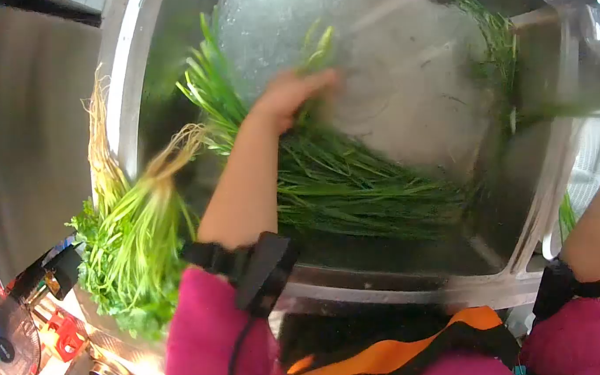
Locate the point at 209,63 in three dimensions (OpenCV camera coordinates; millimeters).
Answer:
(-134, -172, 339)

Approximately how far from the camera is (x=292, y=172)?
36.9cm

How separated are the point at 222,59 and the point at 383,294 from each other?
1.240 feet

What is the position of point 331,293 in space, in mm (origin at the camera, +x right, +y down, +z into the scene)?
(36, 127, 304)

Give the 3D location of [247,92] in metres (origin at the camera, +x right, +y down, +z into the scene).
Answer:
(-0.073, -0.128, 0.346)

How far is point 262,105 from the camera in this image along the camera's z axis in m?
0.301

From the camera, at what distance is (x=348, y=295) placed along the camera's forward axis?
0.995ft

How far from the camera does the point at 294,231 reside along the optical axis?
1.250 feet

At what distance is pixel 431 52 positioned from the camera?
0.345 m

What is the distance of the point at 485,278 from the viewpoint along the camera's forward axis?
315 millimetres

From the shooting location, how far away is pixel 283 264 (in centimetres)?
21.2

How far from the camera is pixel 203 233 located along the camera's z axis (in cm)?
24.4

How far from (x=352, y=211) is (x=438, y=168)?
0.151 meters

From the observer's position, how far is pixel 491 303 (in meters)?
0.307
